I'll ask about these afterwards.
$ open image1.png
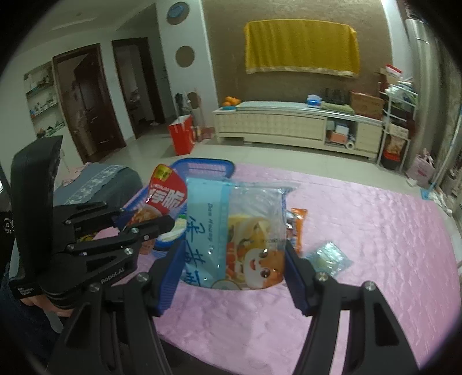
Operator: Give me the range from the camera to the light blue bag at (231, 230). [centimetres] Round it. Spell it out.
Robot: eleven centimetres
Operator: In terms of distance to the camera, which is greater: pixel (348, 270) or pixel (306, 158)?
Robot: pixel (306, 158)
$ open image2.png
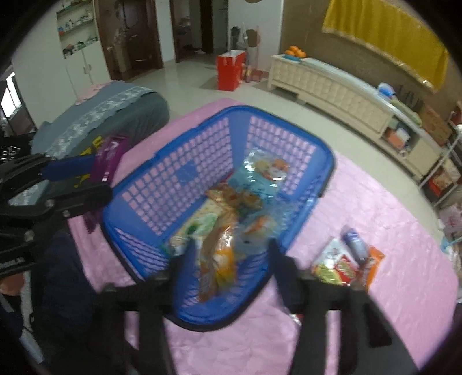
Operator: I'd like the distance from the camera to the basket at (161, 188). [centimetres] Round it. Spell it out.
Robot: twenty-three centimetres
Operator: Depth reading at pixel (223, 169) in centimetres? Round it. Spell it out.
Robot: thirty-two centimetres
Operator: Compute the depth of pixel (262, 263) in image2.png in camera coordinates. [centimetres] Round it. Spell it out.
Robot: thirteen centimetres
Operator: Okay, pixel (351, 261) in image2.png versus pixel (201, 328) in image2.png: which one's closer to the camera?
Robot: pixel (201, 328) in image2.png
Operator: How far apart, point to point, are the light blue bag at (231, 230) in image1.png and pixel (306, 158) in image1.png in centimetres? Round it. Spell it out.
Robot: one hundred fifty-six centimetres
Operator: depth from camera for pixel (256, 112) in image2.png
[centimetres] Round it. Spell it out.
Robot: twenty-five centimetres
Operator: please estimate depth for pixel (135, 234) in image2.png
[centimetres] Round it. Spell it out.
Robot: twenty centimetres
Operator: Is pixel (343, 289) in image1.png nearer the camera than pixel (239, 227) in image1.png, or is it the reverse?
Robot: pixel (343, 289) in image1.png
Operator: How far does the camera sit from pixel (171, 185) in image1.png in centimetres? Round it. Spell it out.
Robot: seventeen centimetres
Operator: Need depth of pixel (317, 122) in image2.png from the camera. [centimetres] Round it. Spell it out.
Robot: one hundred twenty centimetres
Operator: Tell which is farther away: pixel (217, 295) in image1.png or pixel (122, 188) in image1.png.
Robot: pixel (122, 188) in image1.png
